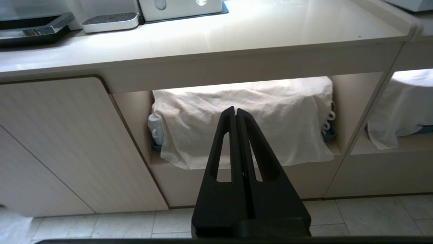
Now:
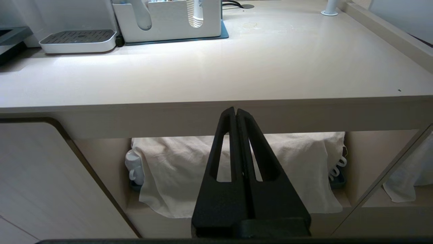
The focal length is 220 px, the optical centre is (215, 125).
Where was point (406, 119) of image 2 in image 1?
[369, 61]
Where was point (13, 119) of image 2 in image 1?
[71, 76]
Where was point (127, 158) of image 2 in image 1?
[149, 119]
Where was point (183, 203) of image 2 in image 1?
[197, 158]
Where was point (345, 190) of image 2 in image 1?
[336, 142]
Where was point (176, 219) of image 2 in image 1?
[192, 170]
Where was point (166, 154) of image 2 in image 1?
[181, 115]
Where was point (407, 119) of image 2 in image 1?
[370, 61]
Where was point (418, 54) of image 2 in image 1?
[379, 12]
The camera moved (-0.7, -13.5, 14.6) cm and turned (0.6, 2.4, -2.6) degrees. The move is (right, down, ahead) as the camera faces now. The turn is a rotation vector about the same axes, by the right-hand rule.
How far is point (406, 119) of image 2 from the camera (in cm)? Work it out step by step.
Match in image 1: (369, 61)
Lens distortion: small
Without the rotation = (369, 61) rotated by (-0.6, -2.4, 2.6) degrees = (358, 72)
Disparity in x = 358 - 406 = -48 px
Pixels from centre = 358 - 215 = 143 px
Depth = (focal length * move right - pixels from centre * move ahead) / disparity = (220 * (-0.7) - 143 * 14.6) / (-48) = (-154 - 2087.8) / (-48) = -2241.8 / (-48) = 46.7 cm
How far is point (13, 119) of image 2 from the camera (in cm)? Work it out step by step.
Match in image 1: (71, 76)
Lens distortion: small
Without the rotation = (71, 76) rotated by (-0.6, -2.4, 2.6) degrees = (60, 70)
Disparity in y = 70 - 119 = -49 px
Pixels from centre = 70 - 125 = -55 px
Depth = (focal length * move down - pixels from centre * move ahead) / disparity = (220 * (-13.5) - (-55) * 14.6) / (-49) = (-2970 - (-803)) / (-49) = -2167 / (-49) = 44.2 cm
